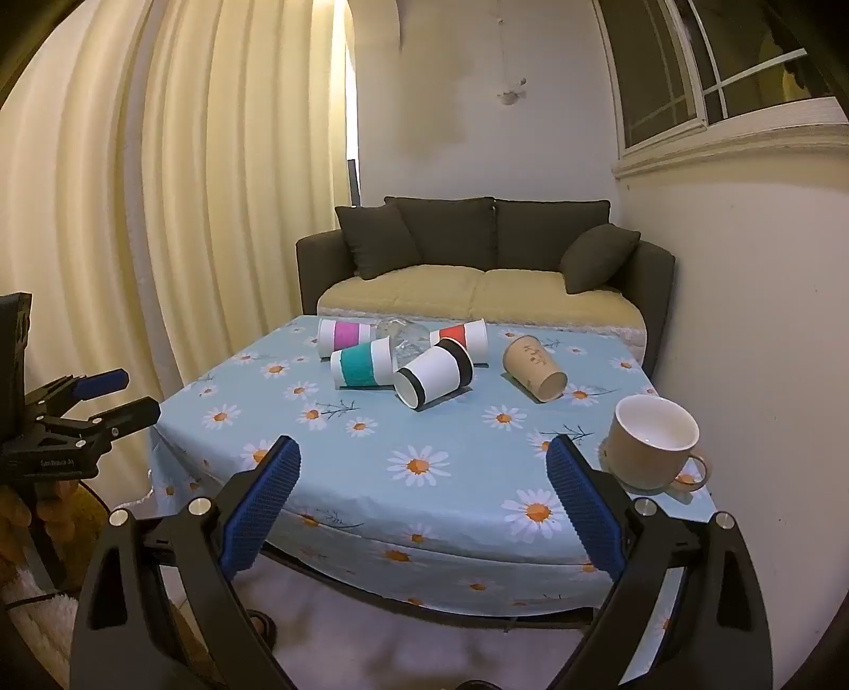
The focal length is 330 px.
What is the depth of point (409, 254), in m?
1.379
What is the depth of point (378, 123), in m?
1.458
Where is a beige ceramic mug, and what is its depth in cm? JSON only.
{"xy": [647, 449], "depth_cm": 23.1}
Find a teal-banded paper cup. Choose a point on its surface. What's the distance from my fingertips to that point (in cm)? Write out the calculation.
Where the fingertips would meet: at (424, 442), depth ≈ 12.9 cm
Teal-banded paper cup: at (364, 365), depth ≈ 45.4 cm
Ahead = object depth − fingertip depth = 45.4 − 12.9 = 32.5 cm
Right of the fingertips ≈ -8.1 cm
Down from the fingertips ≈ -1.8 cm
Distance = √(ahead² + right² + down²) = √(32.5² + (-8.1)² + (-1.8)²) = 33.5 cm
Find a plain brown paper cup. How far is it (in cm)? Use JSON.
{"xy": [526, 360], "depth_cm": 43.3}
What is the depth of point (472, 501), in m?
0.279
